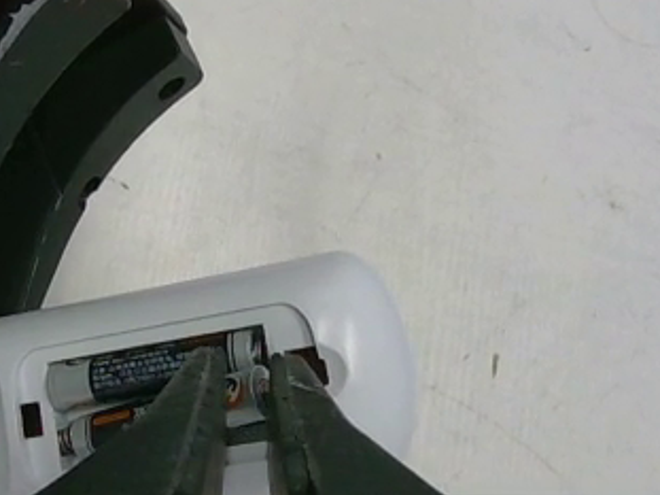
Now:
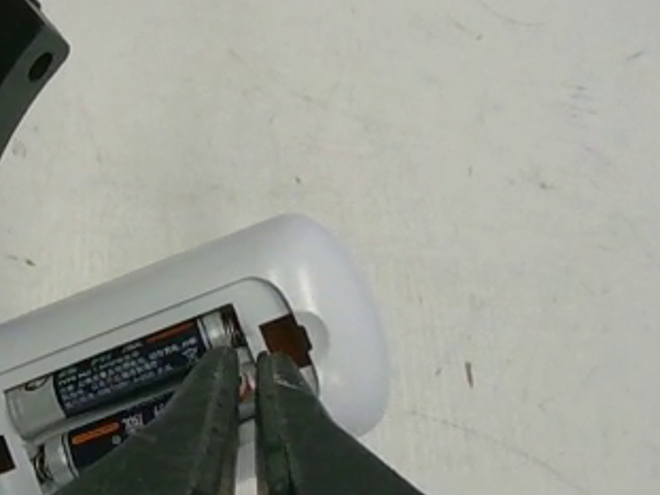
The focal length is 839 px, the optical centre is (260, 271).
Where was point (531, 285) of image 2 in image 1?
[575, 296]
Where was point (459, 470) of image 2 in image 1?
[463, 449]
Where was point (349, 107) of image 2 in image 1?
[443, 95]
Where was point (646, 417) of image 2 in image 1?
[653, 440]
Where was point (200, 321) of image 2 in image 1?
moved
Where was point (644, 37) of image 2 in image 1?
out of view
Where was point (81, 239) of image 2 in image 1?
[173, 173]
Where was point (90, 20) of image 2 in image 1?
out of view
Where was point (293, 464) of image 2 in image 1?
on the gripper
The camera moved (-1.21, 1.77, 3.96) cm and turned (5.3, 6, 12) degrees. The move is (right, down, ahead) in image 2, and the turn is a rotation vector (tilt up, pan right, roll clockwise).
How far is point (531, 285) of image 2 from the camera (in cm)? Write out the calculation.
In image 1: (575, 296)
Lens distortion: small
Corrected for the turn = (575, 296) rotated by (-5.3, -6, -12) degrees = (486, 316)
Disparity in x = 486 - 531 = -45 px
Pixels from centre = 486 - 260 = 226 px
Depth = (focal length · move right - pixels from centre · move ahead) / disparity = (839 · (-1.21) - 226 · 3.96) / (-45) = (-1015.19 - 894.96) / (-45) = -1910.15 / (-45) = 42.4 cm
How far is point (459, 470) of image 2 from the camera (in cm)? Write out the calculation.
In image 1: (463, 449)
Lens distortion: small
Corrected for the turn = (463, 449) rotated by (-5.3, -6, -12) degrees = (416, 489)
Disparity in x = 416 - 459 = -43 px
Pixels from centre = 416 - 260 = 156 px
Depth = (focal length · move right - pixels from centre · move ahead) / disparity = (839 · (-1.21) - 156 · 3.96) / (-43) = (-1015.19 - 617.76) / (-43) = -1632.95 / (-43) = 38.0 cm
